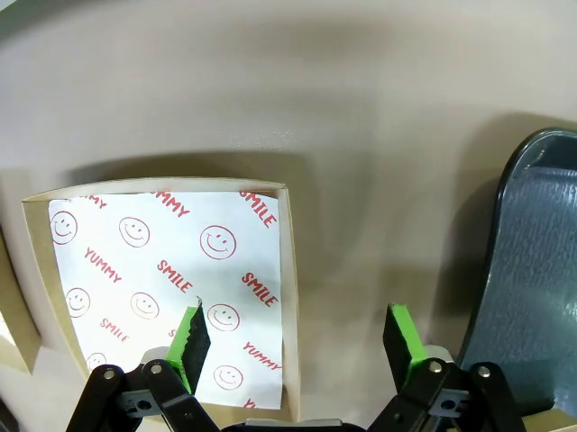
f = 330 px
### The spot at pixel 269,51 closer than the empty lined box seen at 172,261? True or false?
True

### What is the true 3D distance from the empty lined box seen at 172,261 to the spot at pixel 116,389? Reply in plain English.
Going straight from the empty lined box seen at 172,261 to the spot at pixel 116,389 covers 7.9 cm.

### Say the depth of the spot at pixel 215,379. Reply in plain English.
The estimated depth of the spot at pixel 215,379 from the camera is 17.8 cm.

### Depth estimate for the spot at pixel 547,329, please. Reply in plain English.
The image puts the spot at pixel 547,329 at a depth of 15.0 cm.

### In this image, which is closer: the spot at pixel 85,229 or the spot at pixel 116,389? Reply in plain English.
Of the spot at pixel 116,389 and the spot at pixel 85,229, the one nearer the lens is the spot at pixel 116,389.

